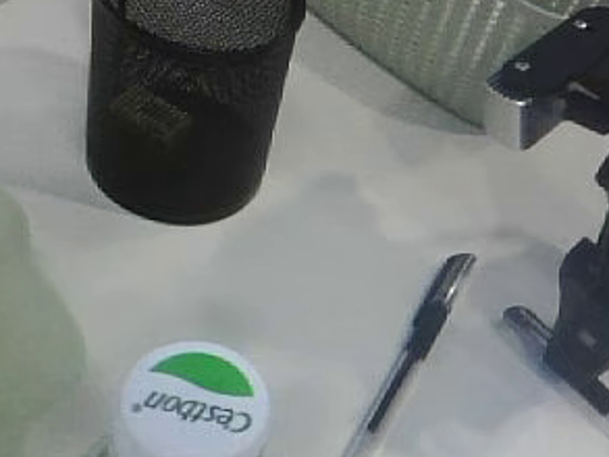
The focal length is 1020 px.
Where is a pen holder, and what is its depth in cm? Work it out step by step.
Position in the image: (188, 67)
Edges: (91, 69), (288, 72)
Size in pixels = √((288 - 91)² + (72 - 69)²) = 197 px
Physical size ≈ 7.8 cm
Distance = focal length × physical size / size in pixels = 1020 × 7.8 / 197 = 40.4 cm
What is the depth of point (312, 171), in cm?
50.9
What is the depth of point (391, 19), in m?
0.536
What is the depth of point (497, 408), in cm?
46.2
